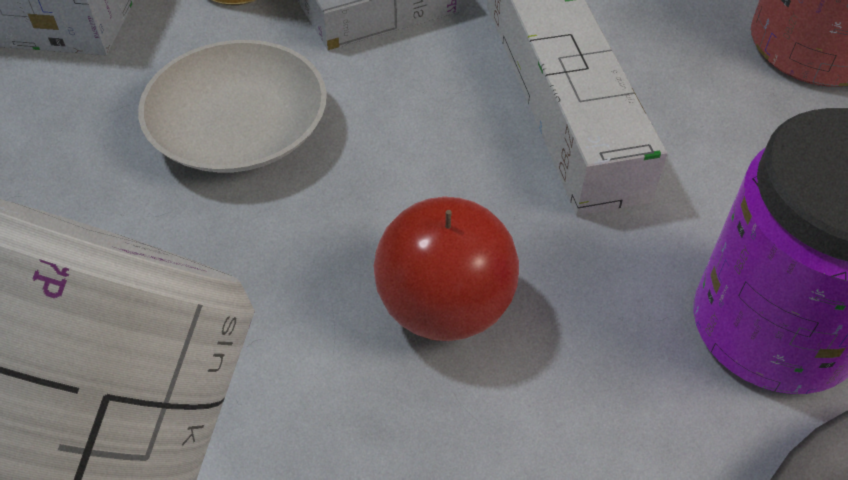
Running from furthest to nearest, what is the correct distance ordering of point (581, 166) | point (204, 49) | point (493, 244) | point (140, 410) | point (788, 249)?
point (204, 49)
point (581, 166)
point (493, 244)
point (788, 249)
point (140, 410)

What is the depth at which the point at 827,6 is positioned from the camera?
50.8cm

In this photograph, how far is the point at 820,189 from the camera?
34.9 centimetres

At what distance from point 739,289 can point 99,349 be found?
0.287 m

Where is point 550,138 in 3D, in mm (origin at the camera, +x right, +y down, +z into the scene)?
(72, -58, 510)

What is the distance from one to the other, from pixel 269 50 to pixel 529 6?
158mm

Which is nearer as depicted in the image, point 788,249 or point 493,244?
point 788,249

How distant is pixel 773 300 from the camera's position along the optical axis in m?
0.375

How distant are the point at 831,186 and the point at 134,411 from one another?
0.906 feet

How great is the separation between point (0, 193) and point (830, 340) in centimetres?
42.8

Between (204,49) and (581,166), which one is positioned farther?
(204,49)

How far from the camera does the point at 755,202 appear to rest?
1.206ft

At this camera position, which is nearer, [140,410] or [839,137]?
[140,410]

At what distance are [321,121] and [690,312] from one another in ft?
0.777

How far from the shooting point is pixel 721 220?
0.487 metres

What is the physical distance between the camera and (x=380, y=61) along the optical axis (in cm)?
56.6

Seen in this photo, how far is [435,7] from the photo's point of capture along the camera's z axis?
584 mm

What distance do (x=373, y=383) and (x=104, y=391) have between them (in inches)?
9.50

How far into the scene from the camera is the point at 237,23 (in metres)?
0.589

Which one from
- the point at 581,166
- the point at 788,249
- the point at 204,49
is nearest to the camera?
the point at 788,249

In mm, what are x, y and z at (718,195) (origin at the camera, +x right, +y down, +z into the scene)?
(163, -25, 498)

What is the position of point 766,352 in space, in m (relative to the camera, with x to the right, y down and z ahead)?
(0.152, 0.050, 0.398)

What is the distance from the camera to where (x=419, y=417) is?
0.414 m
